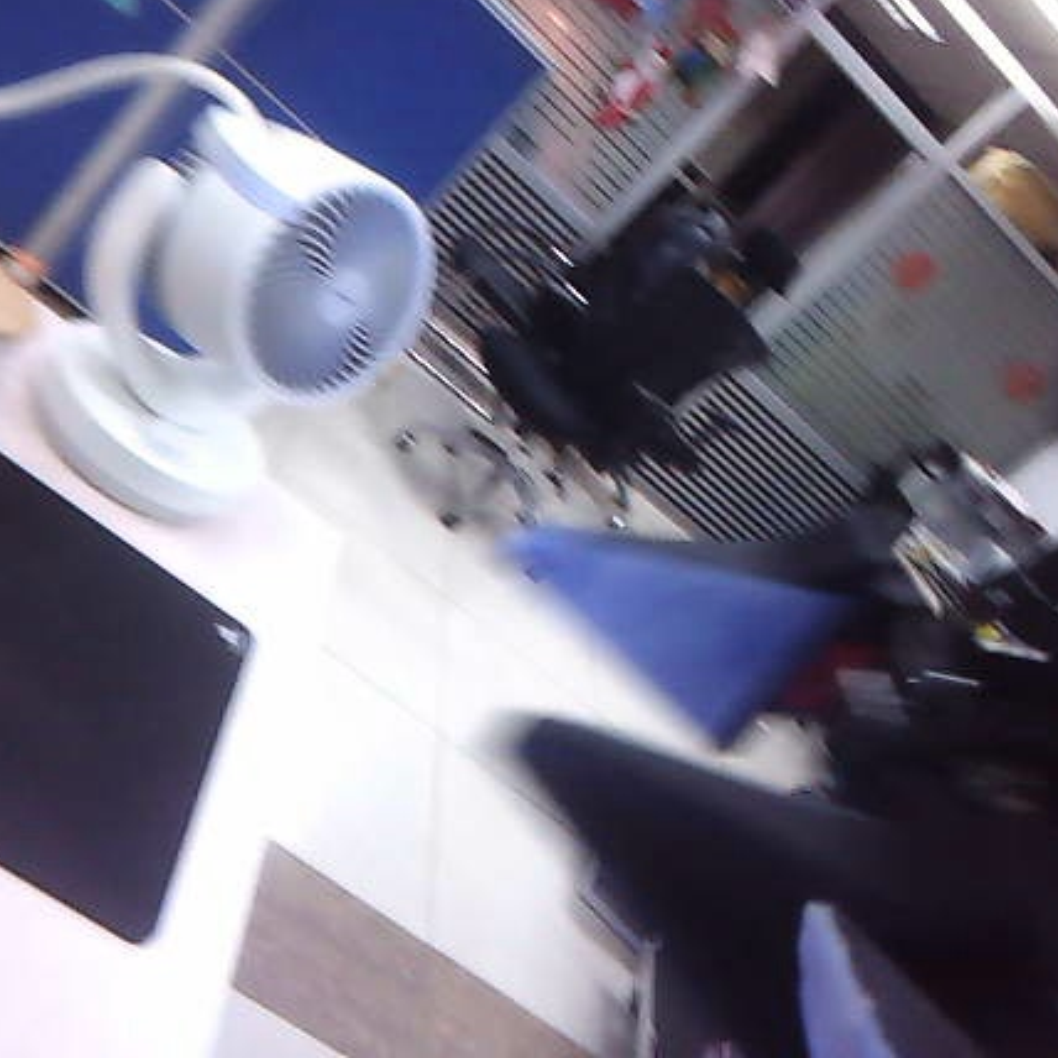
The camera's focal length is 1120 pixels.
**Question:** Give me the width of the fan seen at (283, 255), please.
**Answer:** 21.5 cm

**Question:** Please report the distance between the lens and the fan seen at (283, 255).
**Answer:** 83.8 cm

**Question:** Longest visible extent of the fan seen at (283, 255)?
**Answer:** 32.4 cm

